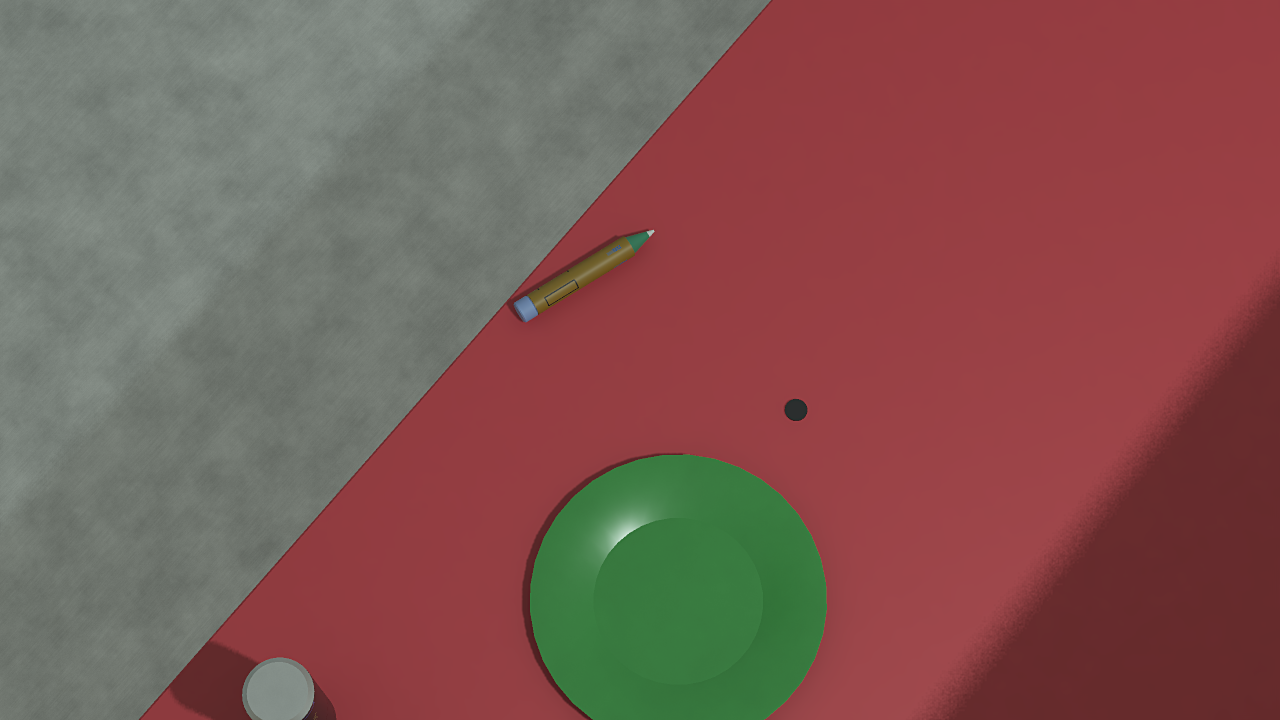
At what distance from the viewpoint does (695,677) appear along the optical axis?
1.93 m

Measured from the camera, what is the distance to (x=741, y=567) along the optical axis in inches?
77.10

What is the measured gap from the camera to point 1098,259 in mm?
2038

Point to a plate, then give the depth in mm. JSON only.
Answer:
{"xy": [678, 594], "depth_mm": 1952}

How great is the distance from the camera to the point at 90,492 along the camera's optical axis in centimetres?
268.2

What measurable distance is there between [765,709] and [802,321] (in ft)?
1.07

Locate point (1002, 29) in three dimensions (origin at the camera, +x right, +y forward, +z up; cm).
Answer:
(31.0, 210.3, 28.3)

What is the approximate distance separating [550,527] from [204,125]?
1.03 m

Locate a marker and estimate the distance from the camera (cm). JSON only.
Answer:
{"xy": [580, 275], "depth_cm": 202.0}

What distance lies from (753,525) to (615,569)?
116 mm

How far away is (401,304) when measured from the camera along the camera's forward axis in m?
2.74

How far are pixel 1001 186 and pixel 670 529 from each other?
406 millimetres

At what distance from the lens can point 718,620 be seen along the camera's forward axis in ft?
6.38

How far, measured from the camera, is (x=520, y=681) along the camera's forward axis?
1.94 metres

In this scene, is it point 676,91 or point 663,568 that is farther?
point 676,91

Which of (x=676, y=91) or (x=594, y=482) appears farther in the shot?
(x=676, y=91)

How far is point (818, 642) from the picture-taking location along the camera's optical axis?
1.93 metres

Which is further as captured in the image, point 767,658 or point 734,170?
point 734,170

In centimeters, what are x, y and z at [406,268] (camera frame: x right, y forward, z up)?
(-26.2, 275.6, 10.3)
